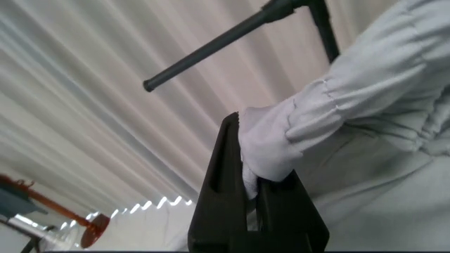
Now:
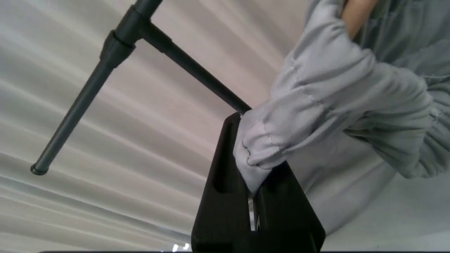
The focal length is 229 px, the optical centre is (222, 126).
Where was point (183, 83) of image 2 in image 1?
[257, 55]
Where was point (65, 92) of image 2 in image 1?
[149, 23]
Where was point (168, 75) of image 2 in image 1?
[247, 42]
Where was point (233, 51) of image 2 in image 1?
[318, 41]
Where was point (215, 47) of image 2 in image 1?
[304, 31]
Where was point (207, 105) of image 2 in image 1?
[269, 84]
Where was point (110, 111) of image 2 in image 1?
[181, 56]
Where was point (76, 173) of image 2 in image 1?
[127, 100]
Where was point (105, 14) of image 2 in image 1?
out of view
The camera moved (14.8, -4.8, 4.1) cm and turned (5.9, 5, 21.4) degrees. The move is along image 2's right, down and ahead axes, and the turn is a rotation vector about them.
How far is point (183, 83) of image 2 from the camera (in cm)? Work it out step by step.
Match in image 1: (257, 55)
Lens distortion: small
Corrected for the turn = (257, 55) rotated by (-5.9, -5, -21.4) degrees = (213, 76)
Disparity in x = 213 − 183 = 30 px
Pixels from centre = 213 − 222 = -9 px
Depth = (focal length × move right − pixels from centre × move ahead) / disparity = (229 × 14.8 − (-9) × 4.1) / 30 = (3389.2 − (-36.9)) / 30 = 3426.1 / 30 = 114.2 cm
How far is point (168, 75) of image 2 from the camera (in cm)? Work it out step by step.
Match in image 1: (247, 42)
Lens distortion: small
Corrected for the turn = (247, 42) rotated by (-5.9, -5, -21.4) degrees = (200, 68)
Disparity in x = 200 − 168 = 32 px
Pixels from centre = 200 − 222 = -22 px
Depth = (focal length × move right − pixels from centre × move ahead) / disparity = (229 × 14.8 − (-22) × 4.1) / 32 = (3389.2 − (-90.2)) / 32 = 3479.4 / 32 = 108.7 cm
